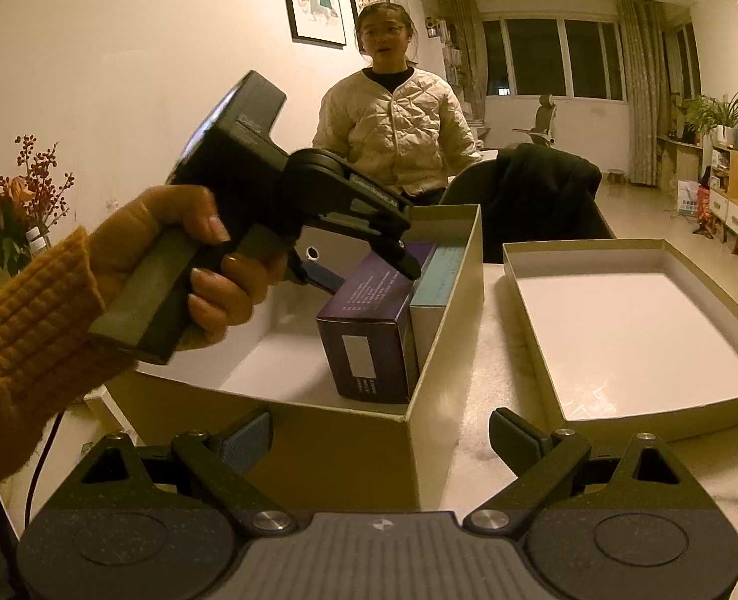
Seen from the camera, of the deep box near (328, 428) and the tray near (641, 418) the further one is the tray.
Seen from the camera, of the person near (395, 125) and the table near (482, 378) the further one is the person.
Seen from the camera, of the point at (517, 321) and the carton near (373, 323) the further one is the point at (517, 321).
